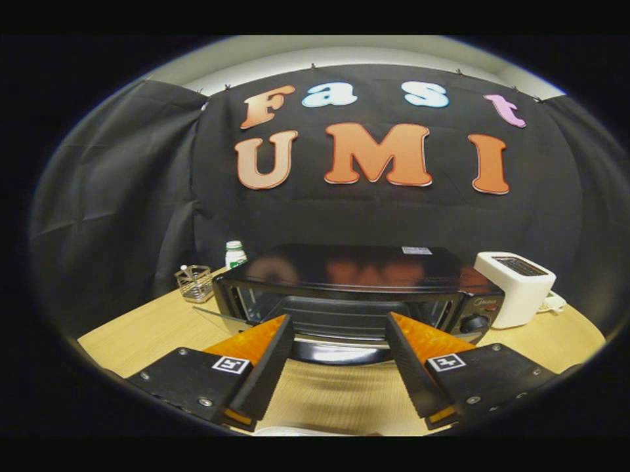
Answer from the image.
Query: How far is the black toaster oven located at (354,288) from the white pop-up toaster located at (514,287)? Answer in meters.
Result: Roughly 0.318 m in a straight line.
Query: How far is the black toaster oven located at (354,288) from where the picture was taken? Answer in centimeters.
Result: Around 22.5 cm.
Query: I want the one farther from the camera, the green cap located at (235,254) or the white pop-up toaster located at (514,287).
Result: The green cap, by depth.
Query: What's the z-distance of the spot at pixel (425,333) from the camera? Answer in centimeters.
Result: Depth: 10.5 cm.
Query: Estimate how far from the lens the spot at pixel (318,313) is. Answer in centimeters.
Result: That's 37.0 cm.
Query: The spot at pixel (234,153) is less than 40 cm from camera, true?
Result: no
